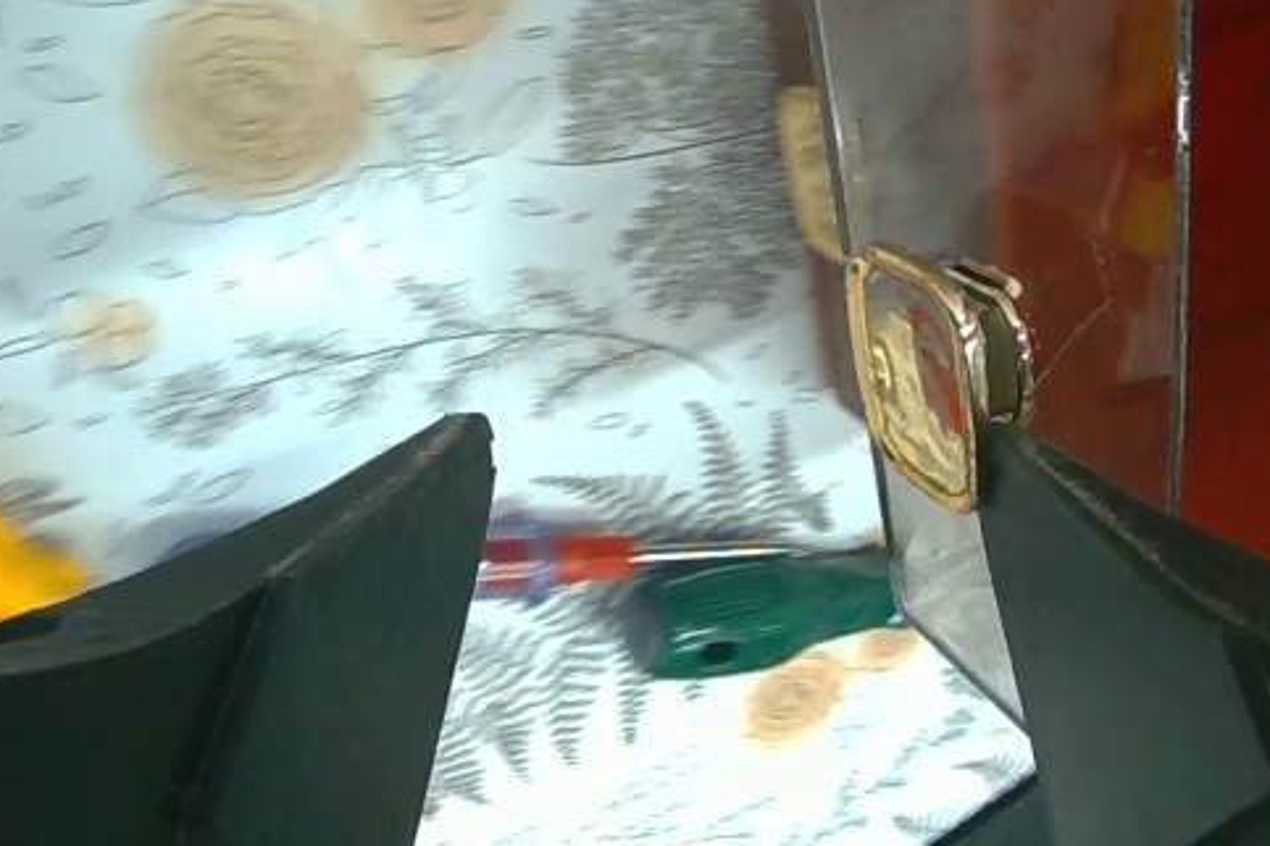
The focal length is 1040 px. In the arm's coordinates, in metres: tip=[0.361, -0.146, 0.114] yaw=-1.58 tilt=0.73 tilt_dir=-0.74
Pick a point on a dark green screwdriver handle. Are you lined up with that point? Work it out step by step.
Dark green screwdriver handle: at (703, 621)
Going straight down, the gripper lands at: (512, 264)
Error right in the image ~ 0.034 m
Error up in the image ~ -0.093 m
Image right, in the arm's axes = (cos(yaw), sin(yaw)) = (cos(-1.58), sin(-1.58)) = (-0.009, -1.000)
Image up, in the arm's axes = (-sin(yaw), cos(yaw)) = (1.000, -0.009)
Move = error right * image right + error up * image up = 0.034 * (-0.009, -1.000) + (-0.093) * (1.000, -0.009) = (-0.093, -0.033) m
New position = tip + move = (0.361, -0.146) + (-0.093, -0.033) = (0.268, -0.179) m
Distance to move = sqrt((-0.093)**2 + (-0.033)**2) = 0.099 m
Lined up (within 0.02 m)? 0.099 >= 0.02, so no
